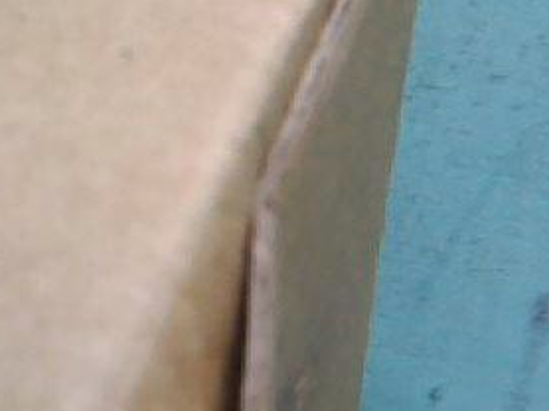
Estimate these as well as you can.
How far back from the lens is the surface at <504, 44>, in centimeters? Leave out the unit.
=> 31.0
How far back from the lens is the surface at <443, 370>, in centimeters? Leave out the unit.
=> 26.6
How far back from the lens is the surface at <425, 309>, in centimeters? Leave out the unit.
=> 27.4
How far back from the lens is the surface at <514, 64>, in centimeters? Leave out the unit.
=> 30.7
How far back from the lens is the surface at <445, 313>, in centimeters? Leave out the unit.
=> 27.3
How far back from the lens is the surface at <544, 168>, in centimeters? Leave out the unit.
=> 29.1
